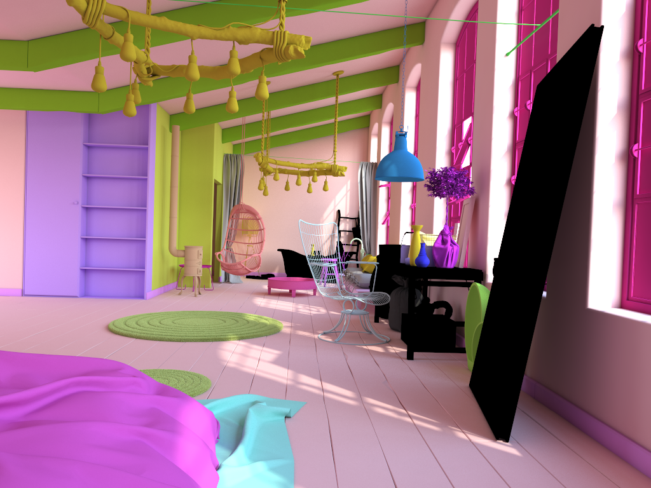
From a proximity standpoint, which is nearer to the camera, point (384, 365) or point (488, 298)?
point (488, 298)

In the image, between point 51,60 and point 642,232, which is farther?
point 51,60

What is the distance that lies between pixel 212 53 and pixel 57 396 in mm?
5939

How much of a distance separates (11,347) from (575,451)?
14.7ft

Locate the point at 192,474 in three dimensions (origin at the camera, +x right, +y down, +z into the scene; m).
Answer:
(-0.51, 0.86, 2.16)

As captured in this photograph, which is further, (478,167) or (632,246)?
(478,167)

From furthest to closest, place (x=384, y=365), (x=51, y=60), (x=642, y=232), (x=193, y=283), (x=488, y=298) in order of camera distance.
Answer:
(x=193, y=283), (x=51, y=60), (x=384, y=365), (x=488, y=298), (x=642, y=232)

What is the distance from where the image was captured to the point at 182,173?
10743mm

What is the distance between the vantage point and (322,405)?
11.6ft

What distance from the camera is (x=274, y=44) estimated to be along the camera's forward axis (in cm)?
388

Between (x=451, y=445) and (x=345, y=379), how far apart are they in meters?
1.38

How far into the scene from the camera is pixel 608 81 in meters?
3.23

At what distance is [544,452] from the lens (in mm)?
2871

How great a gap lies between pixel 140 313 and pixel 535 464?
18.3ft

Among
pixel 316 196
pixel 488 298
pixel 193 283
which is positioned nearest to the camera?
pixel 488 298

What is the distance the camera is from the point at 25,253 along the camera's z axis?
848 centimetres

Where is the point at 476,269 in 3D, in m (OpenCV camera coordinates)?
(1.38, 0.17, 5.14)

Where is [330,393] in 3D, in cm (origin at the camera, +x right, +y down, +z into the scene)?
(3, 97, 382)

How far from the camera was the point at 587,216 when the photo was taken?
3282 mm

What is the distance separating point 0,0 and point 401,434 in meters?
4.82

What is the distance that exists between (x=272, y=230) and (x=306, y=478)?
11796mm

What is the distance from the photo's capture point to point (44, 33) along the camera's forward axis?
562 cm

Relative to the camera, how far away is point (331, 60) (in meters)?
7.85
